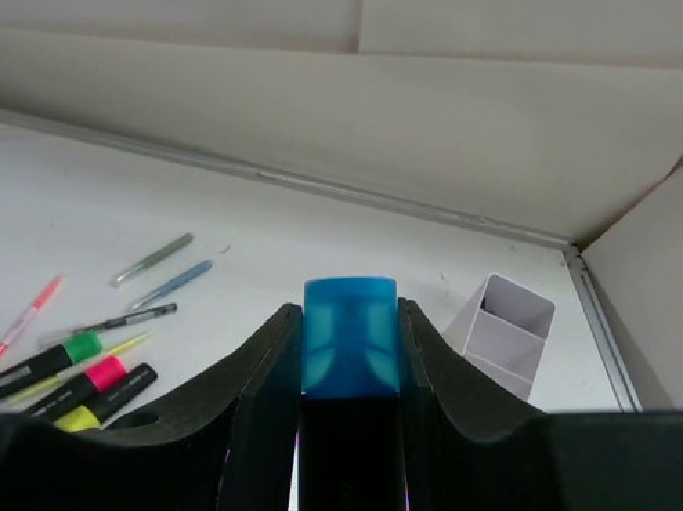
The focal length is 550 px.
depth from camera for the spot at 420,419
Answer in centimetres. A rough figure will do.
8 centimetres
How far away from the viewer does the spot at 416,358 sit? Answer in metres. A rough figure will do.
0.10 metres
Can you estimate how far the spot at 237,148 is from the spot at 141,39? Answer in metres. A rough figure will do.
0.20 metres
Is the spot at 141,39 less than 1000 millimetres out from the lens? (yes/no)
yes
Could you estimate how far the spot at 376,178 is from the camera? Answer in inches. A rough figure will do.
35 inches
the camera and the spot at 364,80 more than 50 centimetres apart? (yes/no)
yes
